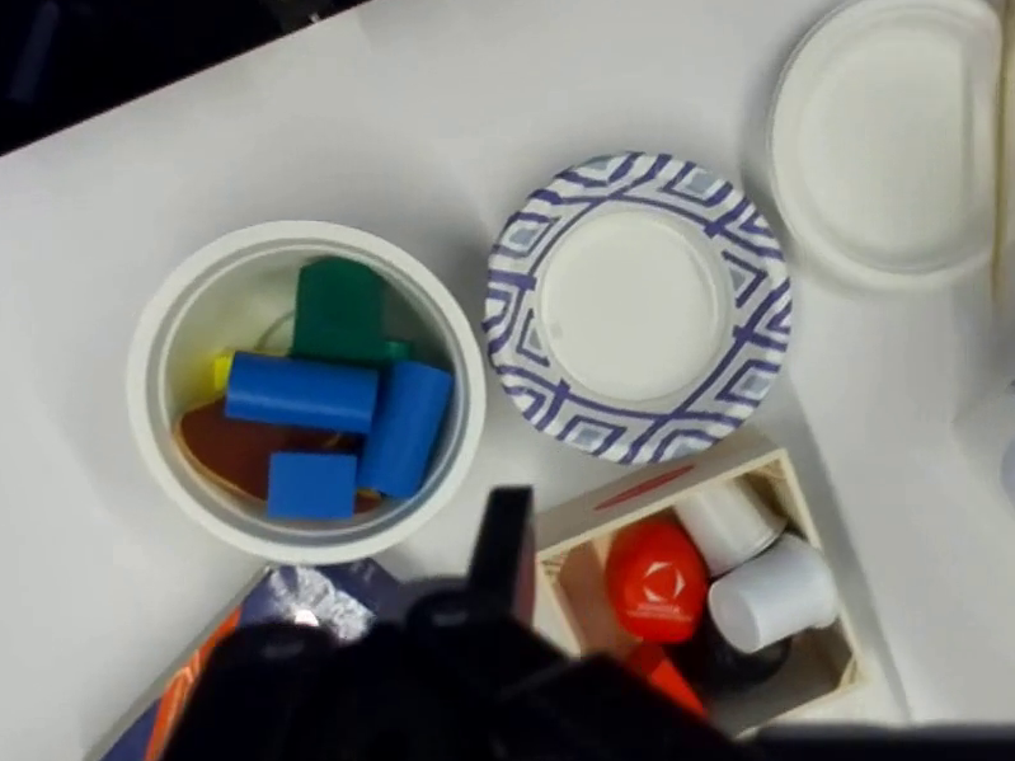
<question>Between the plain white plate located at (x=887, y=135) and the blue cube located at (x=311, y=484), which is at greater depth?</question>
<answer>The plain white plate.</answer>
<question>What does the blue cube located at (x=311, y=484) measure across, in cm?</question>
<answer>Approximately 3.8 cm.</answer>
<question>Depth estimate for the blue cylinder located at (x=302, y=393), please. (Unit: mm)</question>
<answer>Approximately 409 mm.</answer>
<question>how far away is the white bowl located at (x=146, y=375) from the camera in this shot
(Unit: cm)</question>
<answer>Approximately 40.4 cm.</answer>
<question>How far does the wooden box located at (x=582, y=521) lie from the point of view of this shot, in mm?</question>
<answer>Approximately 461 mm.</answer>
